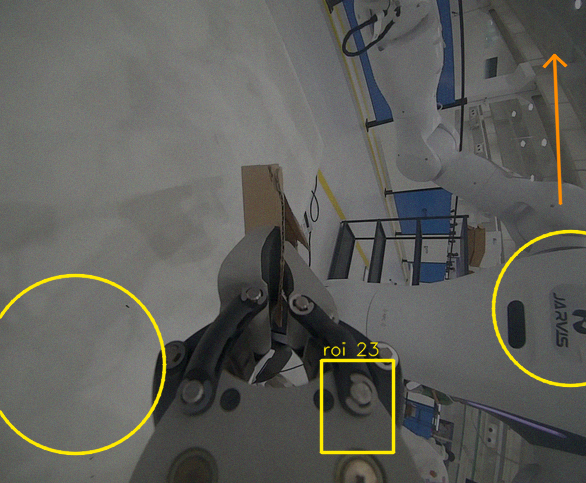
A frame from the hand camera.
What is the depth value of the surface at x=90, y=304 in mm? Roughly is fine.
about 211 mm
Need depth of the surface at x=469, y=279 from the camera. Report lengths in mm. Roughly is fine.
about 397 mm
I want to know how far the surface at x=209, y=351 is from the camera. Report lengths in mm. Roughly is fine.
about 69 mm
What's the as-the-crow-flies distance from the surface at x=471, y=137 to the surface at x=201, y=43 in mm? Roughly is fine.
about 5293 mm
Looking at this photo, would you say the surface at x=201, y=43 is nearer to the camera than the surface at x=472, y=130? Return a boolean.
true
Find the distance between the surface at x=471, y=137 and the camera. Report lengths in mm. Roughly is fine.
about 3782 mm
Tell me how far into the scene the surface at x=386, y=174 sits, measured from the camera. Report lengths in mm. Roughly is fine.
about 3571 mm
